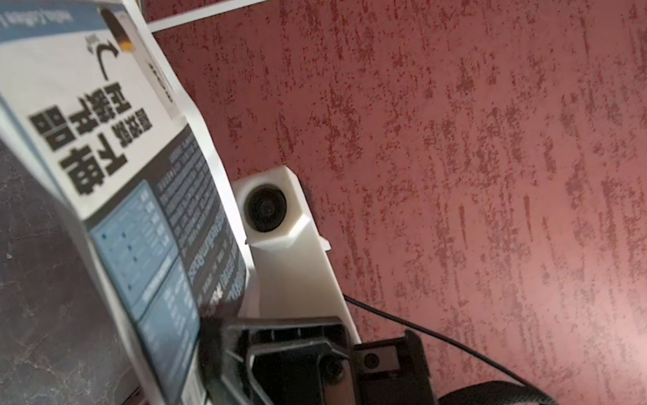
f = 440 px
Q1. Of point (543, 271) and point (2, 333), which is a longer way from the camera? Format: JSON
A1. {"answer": "point (543, 271)"}

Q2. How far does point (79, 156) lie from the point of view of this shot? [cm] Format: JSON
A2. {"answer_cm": 7.5}

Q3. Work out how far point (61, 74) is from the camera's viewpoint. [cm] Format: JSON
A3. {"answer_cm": 7.7}

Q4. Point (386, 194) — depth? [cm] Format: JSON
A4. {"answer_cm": 75.1}

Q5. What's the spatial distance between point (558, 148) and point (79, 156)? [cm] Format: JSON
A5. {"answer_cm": 76.2}

